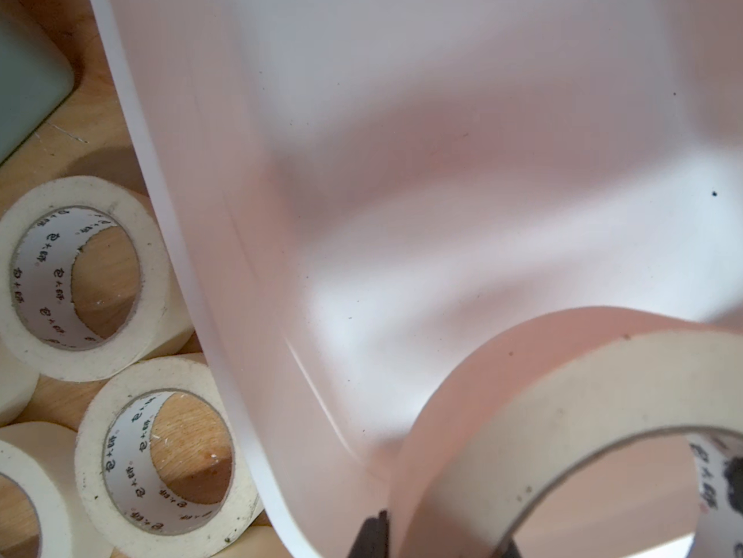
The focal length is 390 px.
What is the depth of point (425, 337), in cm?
25.3
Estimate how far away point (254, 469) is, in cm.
16.7
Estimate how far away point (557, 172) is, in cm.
25.1
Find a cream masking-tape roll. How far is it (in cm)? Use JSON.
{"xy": [43, 232], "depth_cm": 23.6}
